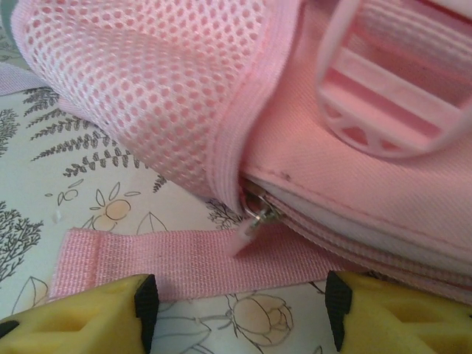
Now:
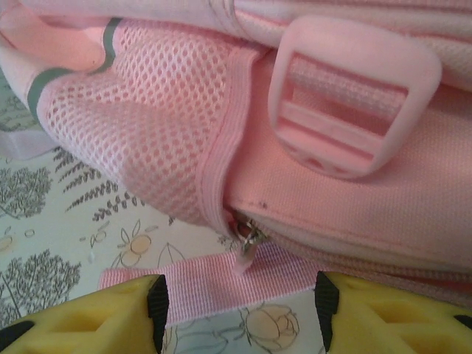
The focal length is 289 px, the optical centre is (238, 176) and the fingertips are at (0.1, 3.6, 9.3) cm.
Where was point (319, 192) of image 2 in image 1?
[355, 171]
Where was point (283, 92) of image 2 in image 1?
[346, 34]
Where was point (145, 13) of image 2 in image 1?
out of view
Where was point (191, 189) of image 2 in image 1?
[201, 144]
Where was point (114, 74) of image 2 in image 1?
out of view
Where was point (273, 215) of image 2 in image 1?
[296, 189]
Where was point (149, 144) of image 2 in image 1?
[156, 81]
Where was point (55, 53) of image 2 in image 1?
out of view
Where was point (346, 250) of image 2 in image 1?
[377, 240]
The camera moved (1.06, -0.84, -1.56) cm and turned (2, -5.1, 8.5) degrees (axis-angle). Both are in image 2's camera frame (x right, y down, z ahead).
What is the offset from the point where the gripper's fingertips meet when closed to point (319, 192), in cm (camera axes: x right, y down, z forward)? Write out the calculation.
In image 1: (355, 171)
Lens distortion: small
With the camera's turn undone = (355, 171) rotated by (-2, 5.1, -8.5) degrees = (385, 161)
Parallax in x = 385 − 319 = 66 px
Pixels from centre = 385 − 238 = 147 px
Depth = (focal length × move right − pixels from centre × move ahead) / parallax = (289 × 1.06 − 147 × (-1.56)) / 66 = (306.34 − (-229.32)) / 66 = 535.66 / 66 = 8.1 cm
Right of the camera = (x − centre x) × depth / focal length = (319 − 238) × 8.1 / 289 = 2.3 cm
Down from the camera = (y − centre y) × depth / focal length = (192 − 176) × 8.1 / 289 = 0.4 cm
From the fingertips = (right, down, depth) − fingertips = (2.3, 0.4, 8.1) − (0.1, 3.6, 9.3) = (2.2, -3.2, -1.2) cm
Between the fingers? no
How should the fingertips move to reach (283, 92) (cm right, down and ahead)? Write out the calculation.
In image 1: (346, 34)
Lens distortion: small
With the camera's turn undone = (346, 34) rotated by (-2, 5.1, -8.5) degrees = (352, 25)
Parallax in x = 352 − 283 = 69 px
Pixels from centre = 352 − 238 = 114 px
Depth = (focal length × move right − pixels from centre × move ahead) / parallax = (289 × 1.06 − 114 × (-1.56)) / 69 = (306.34 − (-177.84)) / 69 = 484.18 / 69 = 7.0 cm
Right of the camera = (x − centre x) × depth / focal length = (283 − 238) × 7.0 / 289 = 1.1 cm
Down from the camera = (y − centre y) × depth / focal length = (92 − 176) × 7.0 / 289 = -2.0 cm
From the fingertips = (right, down, depth) − fingertips = (1.1, -2.0, 7.0) − (0.1, 3.6, 9.3) = (1.0, -5.6, -2.3) cm
Between the fingers? no
